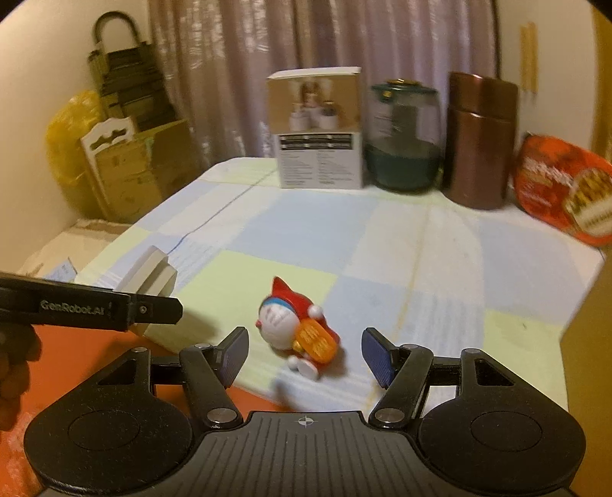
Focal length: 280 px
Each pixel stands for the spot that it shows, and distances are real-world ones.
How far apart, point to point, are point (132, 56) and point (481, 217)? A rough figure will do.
77 inches
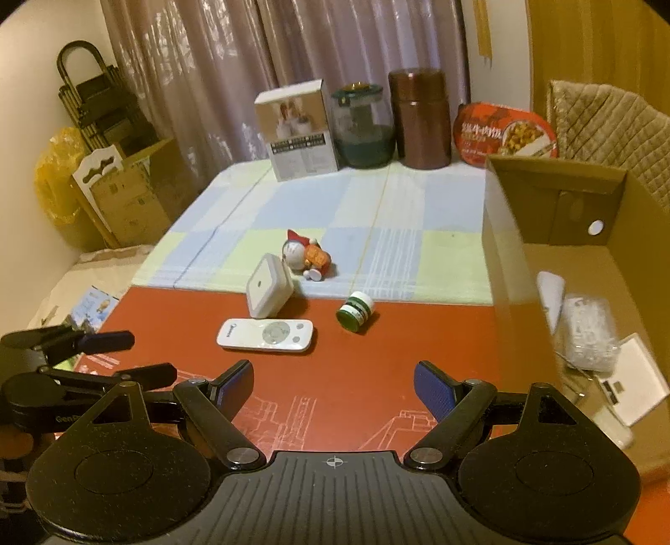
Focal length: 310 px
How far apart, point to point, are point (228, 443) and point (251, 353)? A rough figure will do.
12 inches
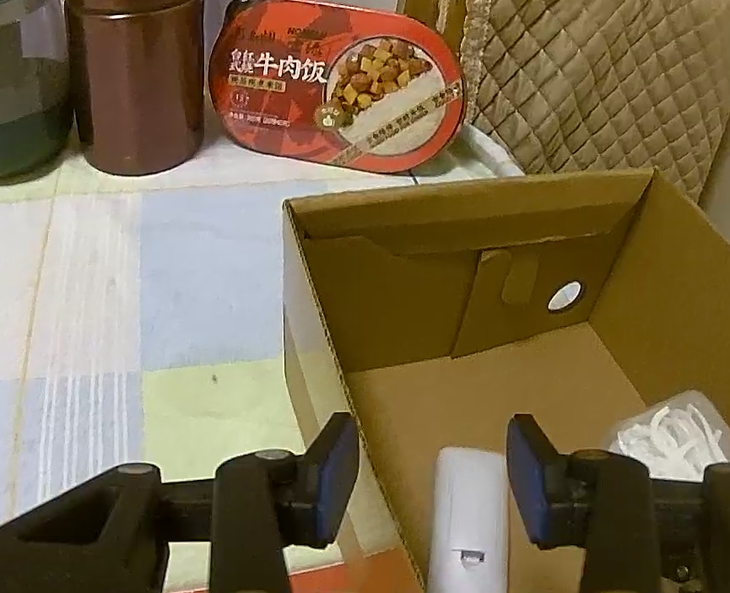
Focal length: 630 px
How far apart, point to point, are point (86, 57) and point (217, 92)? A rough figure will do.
5 inches
